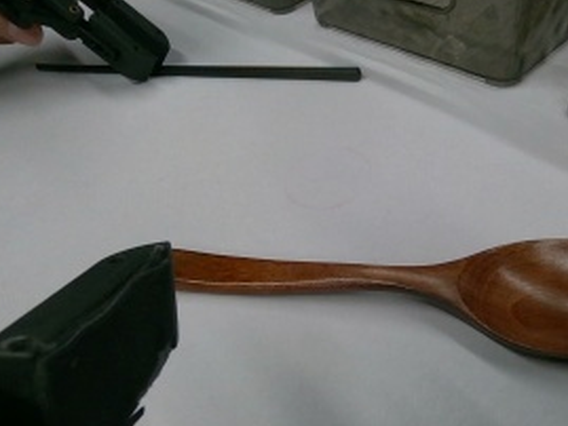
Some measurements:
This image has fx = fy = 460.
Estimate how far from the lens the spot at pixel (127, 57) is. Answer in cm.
29 cm
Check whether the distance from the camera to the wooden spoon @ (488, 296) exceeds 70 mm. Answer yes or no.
yes
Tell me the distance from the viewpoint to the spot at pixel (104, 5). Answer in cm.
29 cm
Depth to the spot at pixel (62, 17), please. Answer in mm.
273 mm
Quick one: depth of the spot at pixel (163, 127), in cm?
26 cm
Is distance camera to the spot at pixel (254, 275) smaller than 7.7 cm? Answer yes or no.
no
